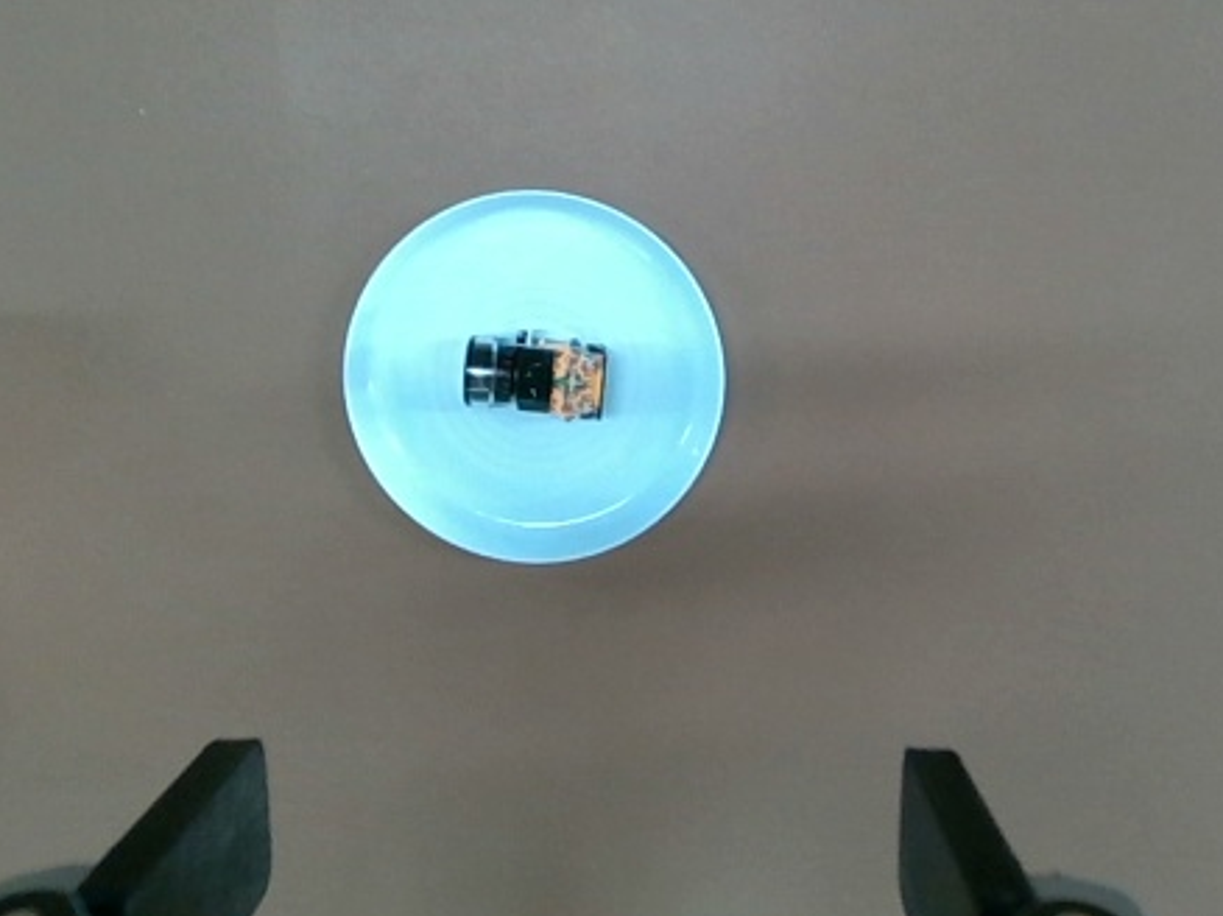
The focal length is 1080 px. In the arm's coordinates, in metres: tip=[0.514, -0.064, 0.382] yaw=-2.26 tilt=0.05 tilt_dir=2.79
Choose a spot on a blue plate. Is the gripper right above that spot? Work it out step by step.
Blue plate: pixel (512, 487)
Spot straight below the gripper: (624, 378)
Error right in the picture ≈ -0.058 m
Error up in the picture ≈ -0.056 m
Picture right, in the arm's axes = (cos(yaw), sin(yaw)) = (cos(-2.26), sin(-2.26)) = (-0.636, -0.772)
Picture up, in the arm's axes = (-sin(yaw), cos(yaw)) = (0.772, -0.636)
Move = error right × picture right + error up × picture up = -0.058 × (-0.636, -0.772) + (-0.056) × (0.772, -0.636) = (-0.006, 0.080) m
New position = tip + move = (0.514, -0.064) + (-0.006, 0.080) = (0.508, 0.016) m
Length of the move = √((-0.006)² + 0.080²) = 0.080 m
Lined up (within 0.02 m)? 0.080 ≥ 0.02, so no
